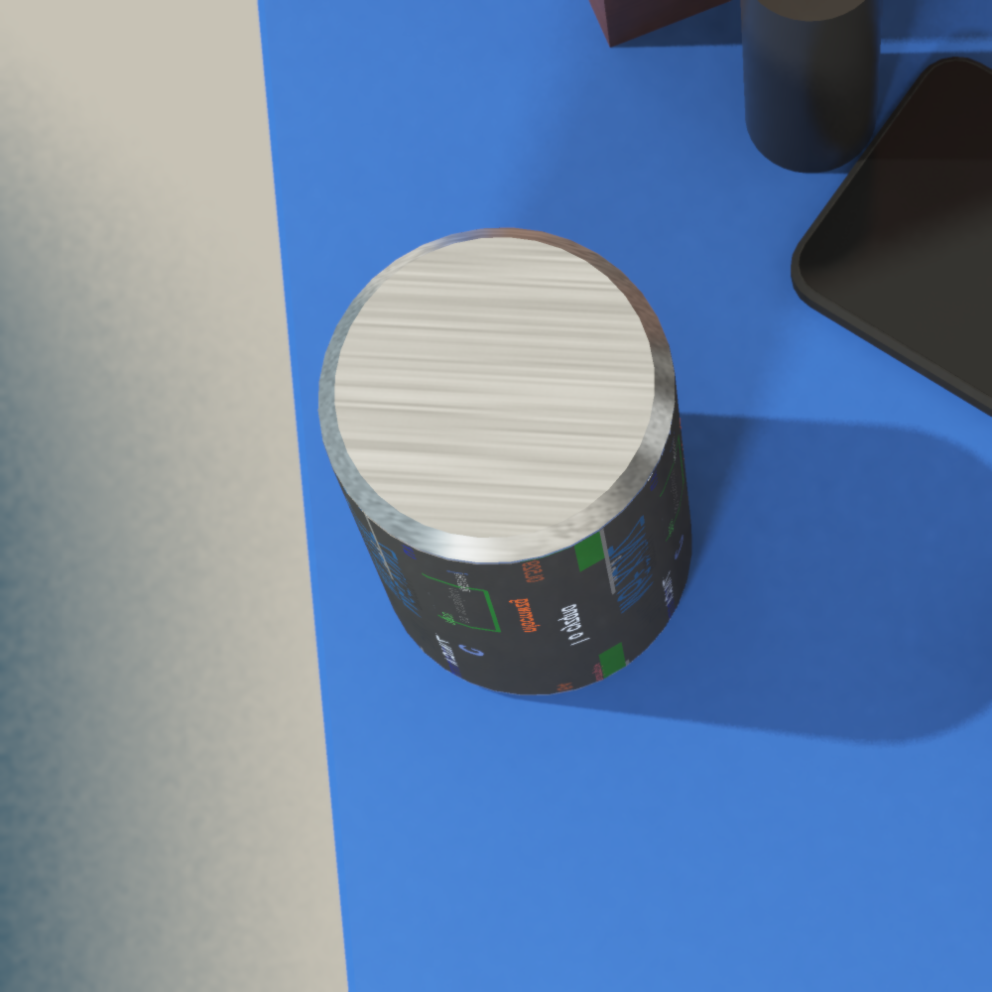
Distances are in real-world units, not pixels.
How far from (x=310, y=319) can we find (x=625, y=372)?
15.0cm

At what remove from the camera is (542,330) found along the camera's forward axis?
630mm

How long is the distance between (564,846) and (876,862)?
7.1 cm

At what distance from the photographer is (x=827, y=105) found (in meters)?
0.721

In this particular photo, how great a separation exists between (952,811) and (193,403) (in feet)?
2.477

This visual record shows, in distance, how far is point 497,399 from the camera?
626mm

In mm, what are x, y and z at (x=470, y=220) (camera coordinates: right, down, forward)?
(-6, -68, 760)

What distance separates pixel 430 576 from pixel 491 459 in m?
0.032

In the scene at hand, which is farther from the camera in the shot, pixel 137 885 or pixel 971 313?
pixel 137 885

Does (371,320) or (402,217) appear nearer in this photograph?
(371,320)

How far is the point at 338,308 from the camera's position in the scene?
29.75 inches

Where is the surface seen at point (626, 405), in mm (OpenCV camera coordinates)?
(27, -18, 623)

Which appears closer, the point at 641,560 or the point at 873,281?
the point at 641,560

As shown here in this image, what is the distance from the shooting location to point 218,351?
1413 millimetres

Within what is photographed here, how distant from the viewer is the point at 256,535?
1382 mm

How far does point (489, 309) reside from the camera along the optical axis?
0.632 metres

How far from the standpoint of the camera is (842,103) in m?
0.723
